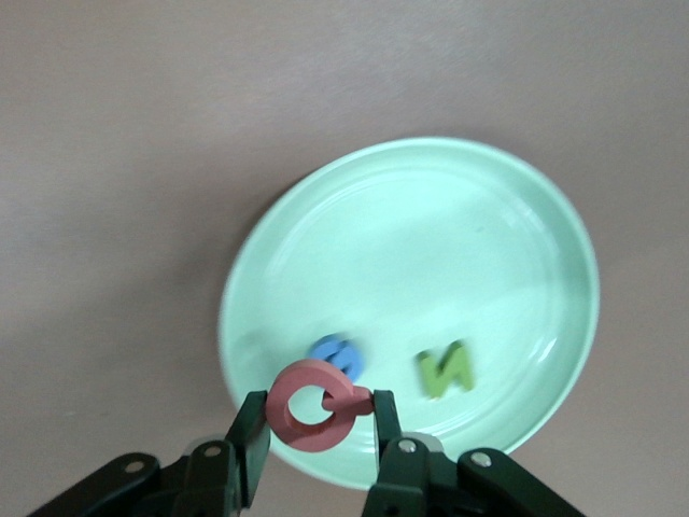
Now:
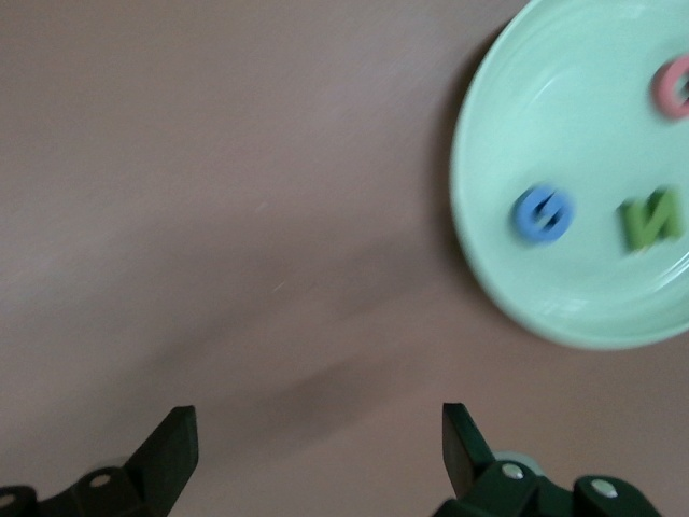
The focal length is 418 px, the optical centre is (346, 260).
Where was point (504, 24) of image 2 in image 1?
[298, 179]
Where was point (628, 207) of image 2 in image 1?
[425, 356]
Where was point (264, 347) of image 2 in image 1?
[55, 466]
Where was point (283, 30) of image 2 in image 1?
[57, 174]
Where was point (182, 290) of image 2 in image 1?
out of view
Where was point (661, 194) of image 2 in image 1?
[456, 348]
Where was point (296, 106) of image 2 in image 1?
[76, 248]
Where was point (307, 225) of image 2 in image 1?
[94, 359]
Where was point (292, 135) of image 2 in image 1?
[73, 275]
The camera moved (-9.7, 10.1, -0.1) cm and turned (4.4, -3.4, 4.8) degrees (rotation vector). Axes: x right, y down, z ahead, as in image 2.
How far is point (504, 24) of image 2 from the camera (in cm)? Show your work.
Same point in image 1: (298, 179)
Lens distortion: small
Without the rotation = (298, 179) rotated by (-4.4, 3.4, -4.8) degrees = (318, 215)
Disparity in y = 215 - 24 = 191 px
Pixels from centre = 215 - 260 = -45 px
Depth = (focal length * move down - pixels from centre * move ahead) / disparity = (418 * 10.1 - (-45) * (-0.1)) / 191 = (4221.8 - 4.5) / 191 = 4217.3 / 191 = 22.1 cm
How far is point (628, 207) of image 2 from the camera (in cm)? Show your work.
Same point in image 1: (425, 356)
Lens distortion: small
Without the rotation = (425, 356) rotated by (-4.4, 3.4, -4.8) degrees = (462, 384)
Disparity in y = 384 - 207 = 177 px
Pixels from centre = 384 - 260 = 124 px
Depth = (focal length * move down - pixels from centre * move ahead) / disparity = (418 * 10.1 - 124 * (-0.1)) / 177 = (4221.8 - (-12.4)) / 177 = 4234.2 / 177 = 23.9 cm
